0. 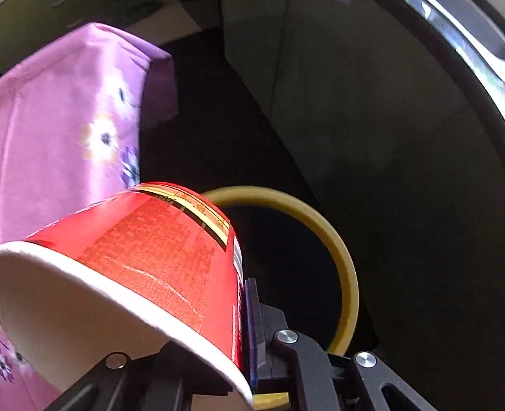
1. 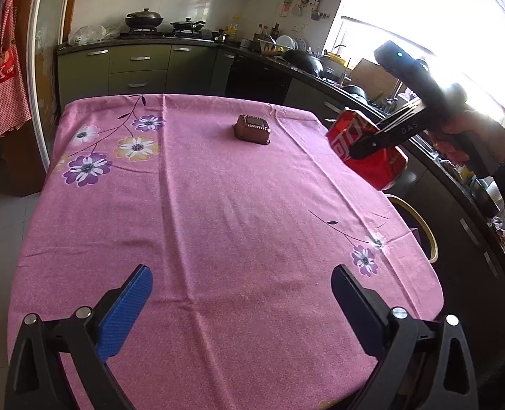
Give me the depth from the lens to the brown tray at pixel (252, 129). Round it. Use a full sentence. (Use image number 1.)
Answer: The distance between the lens and the brown tray at pixel (252, 129) is 38 centimeters.
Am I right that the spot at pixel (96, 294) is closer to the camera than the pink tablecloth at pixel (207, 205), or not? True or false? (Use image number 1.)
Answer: true
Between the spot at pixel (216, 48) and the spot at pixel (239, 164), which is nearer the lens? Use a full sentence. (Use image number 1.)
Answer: Between the spot at pixel (216, 48) and the spot at pixel (239, 164), the nearer to the camera turns out to be the spot at pixel (239, 164).
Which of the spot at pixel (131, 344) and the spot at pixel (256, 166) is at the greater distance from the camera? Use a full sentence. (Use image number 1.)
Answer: Ranking the spot at pixel (131, 344) and the spot at pixel (256, 166) by depth, the farther comes out as the spot at pixel (256, 166).
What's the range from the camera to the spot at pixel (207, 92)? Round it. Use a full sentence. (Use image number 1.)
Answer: The spot at pixel (207, 92) is at a depth of 173 centimeters.
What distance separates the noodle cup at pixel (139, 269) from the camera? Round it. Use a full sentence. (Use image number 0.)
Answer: The noodle cup at pixel (139, 269) appears at a camera distance of 6 centimeters.
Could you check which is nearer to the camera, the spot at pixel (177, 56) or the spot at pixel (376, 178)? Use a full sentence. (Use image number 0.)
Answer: Of the spot at pixel (177, 56) and the spot at pixel (376, 178), the camera is closer to the spot at pixel (376, 178).
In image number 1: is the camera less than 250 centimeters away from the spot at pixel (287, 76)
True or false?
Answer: true
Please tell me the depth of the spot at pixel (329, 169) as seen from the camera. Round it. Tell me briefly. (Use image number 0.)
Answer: The spot at pixel (329, 169) sits 66 centimeters from the camera.
